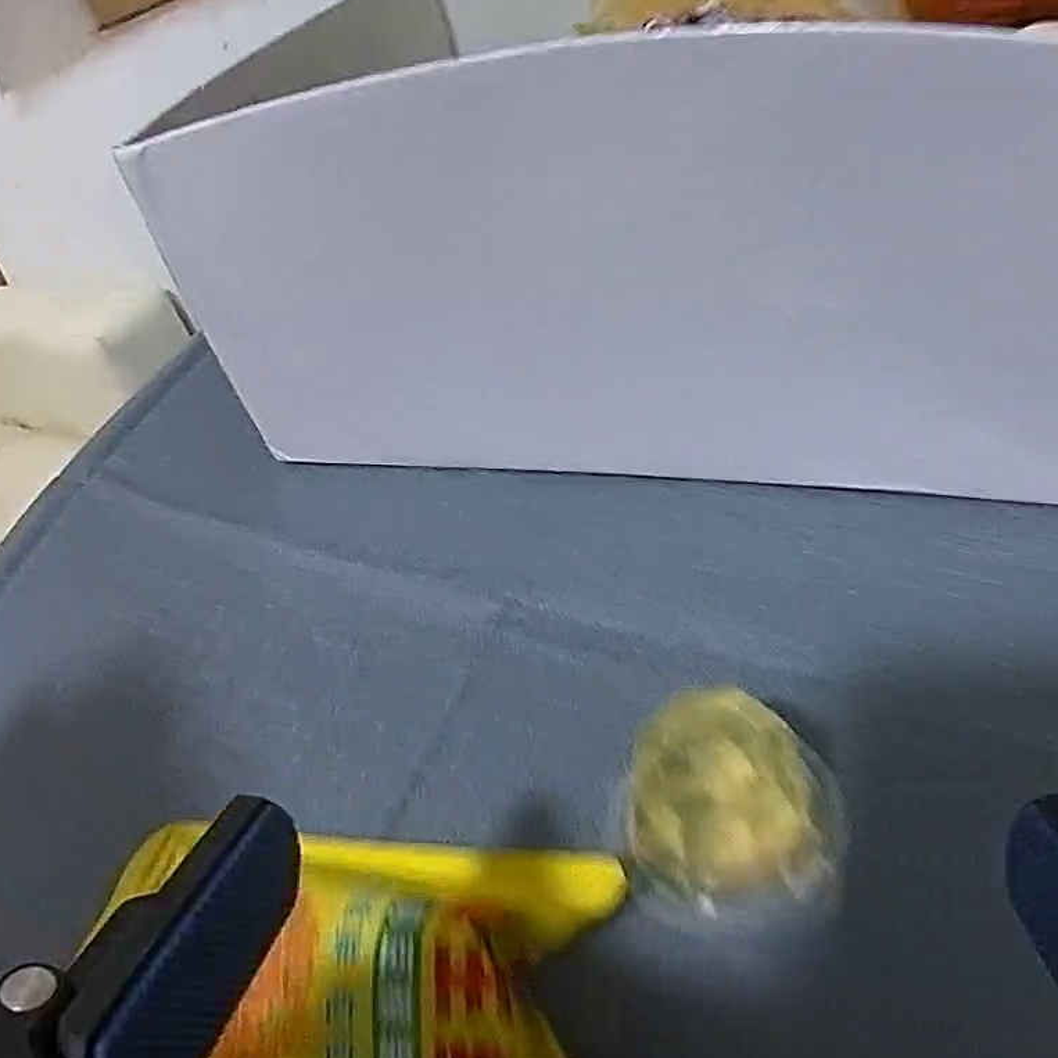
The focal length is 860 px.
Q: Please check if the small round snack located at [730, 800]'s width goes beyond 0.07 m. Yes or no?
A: no
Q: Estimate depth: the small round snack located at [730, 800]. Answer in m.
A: Approximately 0.152 m.
